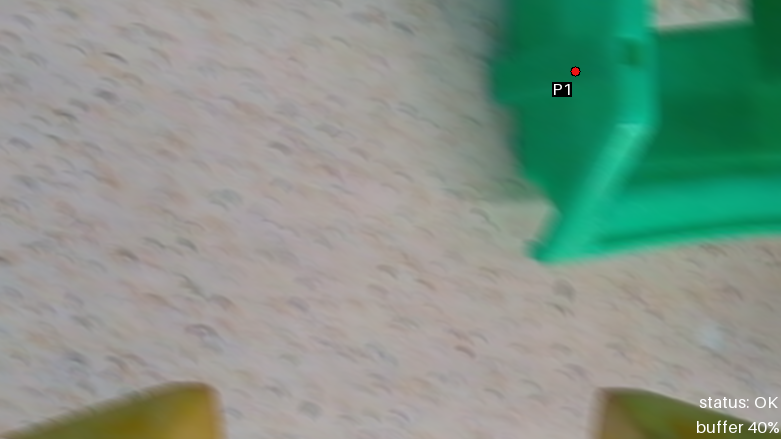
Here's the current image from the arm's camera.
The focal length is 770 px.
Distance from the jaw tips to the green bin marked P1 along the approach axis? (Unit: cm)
12.4 cm

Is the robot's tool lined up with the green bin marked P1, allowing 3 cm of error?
No

